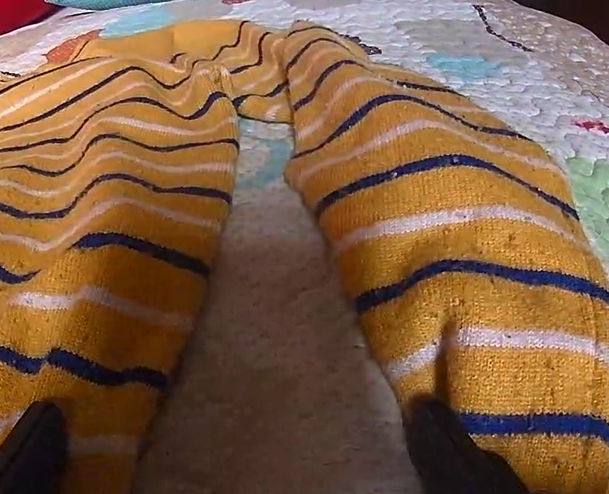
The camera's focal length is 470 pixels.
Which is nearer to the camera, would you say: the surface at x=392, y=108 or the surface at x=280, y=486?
the surface at x=280, y=486
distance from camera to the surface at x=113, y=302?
approx. 12.4 cm
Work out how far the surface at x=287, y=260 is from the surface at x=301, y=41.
approx. 16.5 cm
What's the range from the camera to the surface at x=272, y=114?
approx. 24.0 cm
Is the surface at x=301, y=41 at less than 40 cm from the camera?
yes
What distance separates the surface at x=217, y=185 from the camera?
approx. 18.7 cm
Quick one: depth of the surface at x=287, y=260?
approx. 16.1 cm
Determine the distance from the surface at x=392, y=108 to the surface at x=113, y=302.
approx. 12.2 cm
